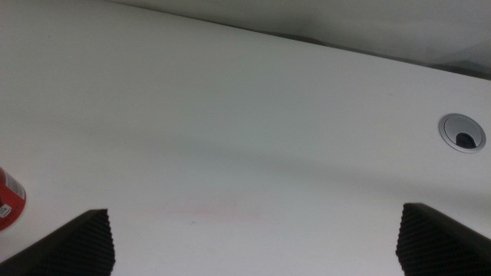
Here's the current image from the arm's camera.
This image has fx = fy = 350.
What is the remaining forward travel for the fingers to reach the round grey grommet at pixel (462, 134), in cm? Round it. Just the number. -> 30
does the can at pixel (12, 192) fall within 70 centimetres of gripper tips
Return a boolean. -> true
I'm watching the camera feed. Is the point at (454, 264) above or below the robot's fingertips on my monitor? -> below
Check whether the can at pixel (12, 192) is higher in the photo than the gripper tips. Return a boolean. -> true
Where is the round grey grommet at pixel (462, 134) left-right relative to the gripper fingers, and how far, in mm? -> right 254
